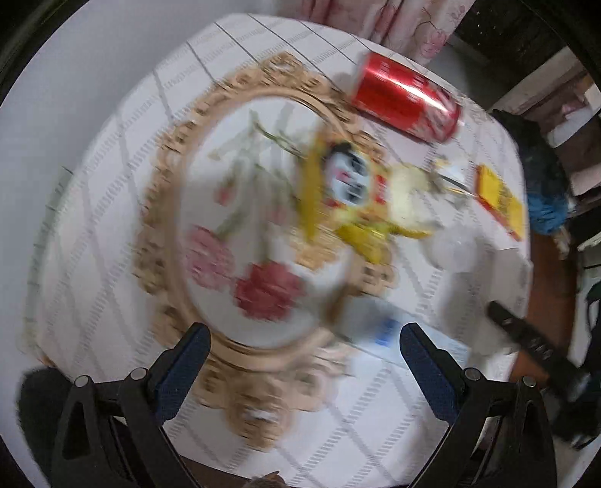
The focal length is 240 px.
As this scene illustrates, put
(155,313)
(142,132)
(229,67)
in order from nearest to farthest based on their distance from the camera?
(155,313)
(142,132)
(229,67)

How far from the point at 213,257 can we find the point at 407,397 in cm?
20.4

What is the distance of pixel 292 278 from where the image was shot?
170 millimetres

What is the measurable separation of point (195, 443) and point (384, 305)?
203 millimetres

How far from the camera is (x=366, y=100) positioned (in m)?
0.166

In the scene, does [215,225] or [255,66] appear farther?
[255,66]

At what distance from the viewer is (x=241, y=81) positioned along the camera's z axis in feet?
0.667

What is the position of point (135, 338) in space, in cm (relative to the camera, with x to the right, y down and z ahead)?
(-13.4, 7.4, 14.3)

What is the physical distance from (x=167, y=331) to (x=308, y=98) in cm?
24.6

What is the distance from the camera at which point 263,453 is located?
13.6 cm

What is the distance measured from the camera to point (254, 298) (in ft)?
0.536

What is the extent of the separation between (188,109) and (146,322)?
0.201 metres

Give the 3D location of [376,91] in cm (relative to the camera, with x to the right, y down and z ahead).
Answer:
(6.1, -12.7, 15.8)

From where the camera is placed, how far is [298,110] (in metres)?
0.201

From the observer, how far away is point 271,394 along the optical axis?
0.150 m

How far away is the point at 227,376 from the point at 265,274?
0.275ft

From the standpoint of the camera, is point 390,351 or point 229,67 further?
point 229,67

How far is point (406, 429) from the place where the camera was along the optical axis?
153 millimetres

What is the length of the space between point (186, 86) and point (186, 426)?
33.4 cm

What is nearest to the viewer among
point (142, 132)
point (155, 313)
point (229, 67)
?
point (155, 313)

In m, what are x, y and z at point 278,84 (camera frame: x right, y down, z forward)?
(-0.024, -0.169, 0.207)

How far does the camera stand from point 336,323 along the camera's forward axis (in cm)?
16.7

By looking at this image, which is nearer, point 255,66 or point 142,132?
point 142,132
